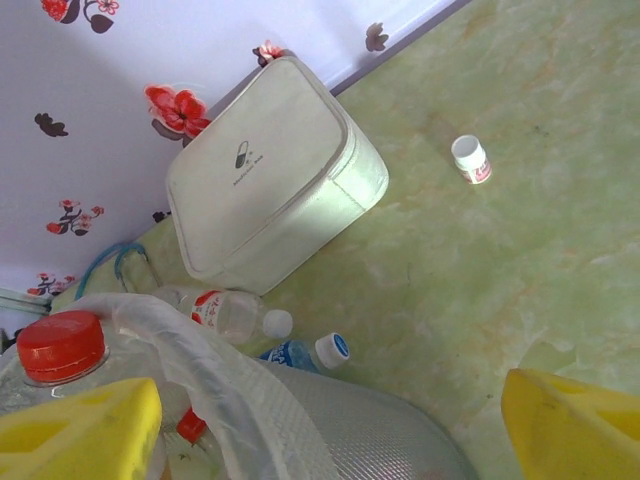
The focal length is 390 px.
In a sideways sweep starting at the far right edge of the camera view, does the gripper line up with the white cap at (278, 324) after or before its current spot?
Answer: after
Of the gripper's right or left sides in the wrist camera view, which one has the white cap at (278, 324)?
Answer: left
